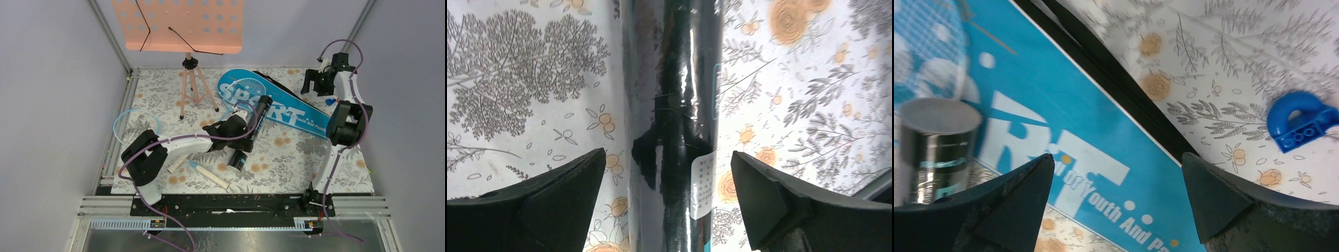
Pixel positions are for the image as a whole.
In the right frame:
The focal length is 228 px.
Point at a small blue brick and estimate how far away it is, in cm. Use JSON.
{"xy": [1300, 126], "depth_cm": 18.2}
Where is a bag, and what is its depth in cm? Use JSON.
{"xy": [1067, 136], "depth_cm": 24.6}
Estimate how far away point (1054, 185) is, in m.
0.267
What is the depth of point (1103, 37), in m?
0.217
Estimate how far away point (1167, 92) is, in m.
0.219
